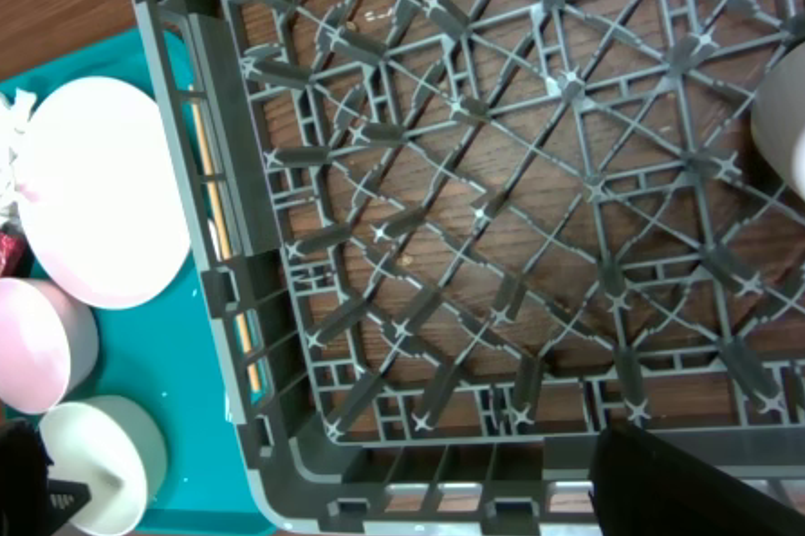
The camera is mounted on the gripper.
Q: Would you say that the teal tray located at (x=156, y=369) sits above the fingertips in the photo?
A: yes
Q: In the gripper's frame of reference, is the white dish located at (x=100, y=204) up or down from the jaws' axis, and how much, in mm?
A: down: 102 mm
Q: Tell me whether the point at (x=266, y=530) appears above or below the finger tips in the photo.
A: below
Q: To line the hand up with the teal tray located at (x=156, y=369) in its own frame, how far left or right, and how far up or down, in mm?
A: left: 140 mm; down: 235 mm
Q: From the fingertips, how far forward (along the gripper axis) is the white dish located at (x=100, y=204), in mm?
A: 375 mm
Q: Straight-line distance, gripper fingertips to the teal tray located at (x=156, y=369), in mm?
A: 431 mm
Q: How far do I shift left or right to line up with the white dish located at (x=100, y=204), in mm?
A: left: 181 mm
